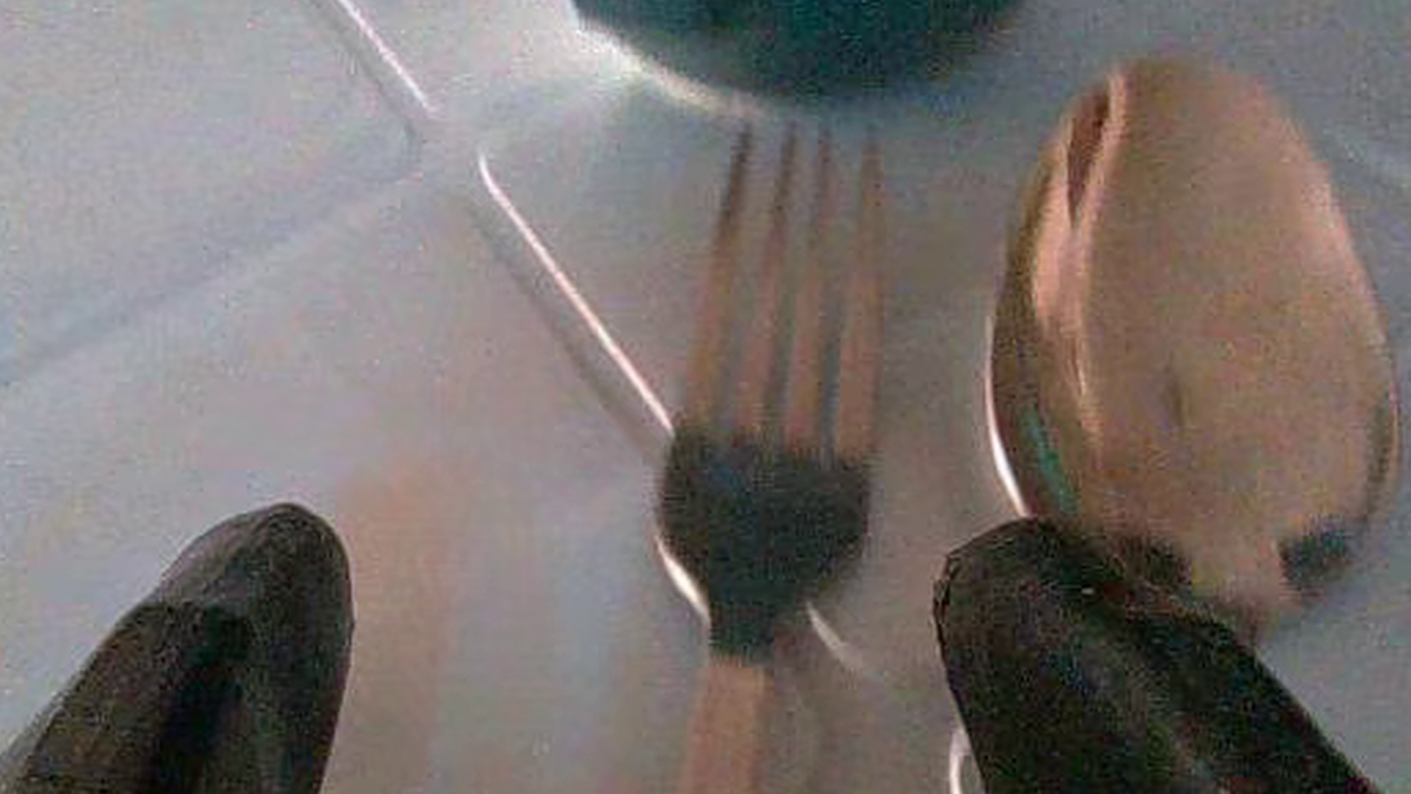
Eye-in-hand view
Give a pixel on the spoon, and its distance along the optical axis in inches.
x=1192, y=339, 4.2 in

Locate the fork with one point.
x=731, y=655

